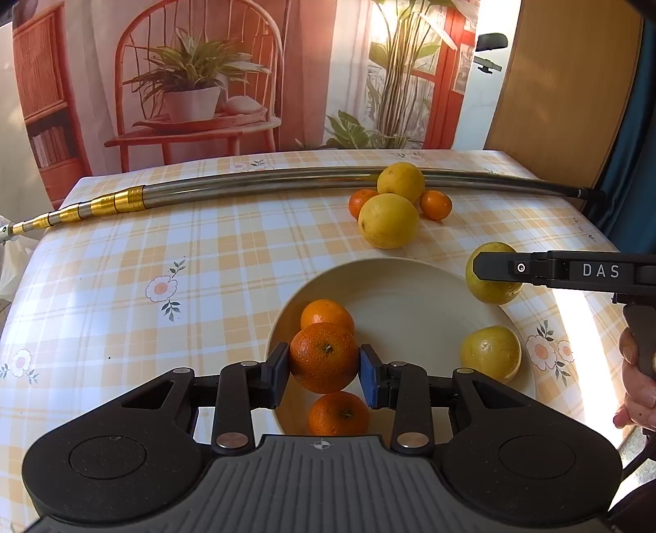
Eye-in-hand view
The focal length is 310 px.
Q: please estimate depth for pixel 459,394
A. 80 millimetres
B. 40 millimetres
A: A
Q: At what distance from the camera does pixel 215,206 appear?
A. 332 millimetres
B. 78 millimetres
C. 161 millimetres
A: A
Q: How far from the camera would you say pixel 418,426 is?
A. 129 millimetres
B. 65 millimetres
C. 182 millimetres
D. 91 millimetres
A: B
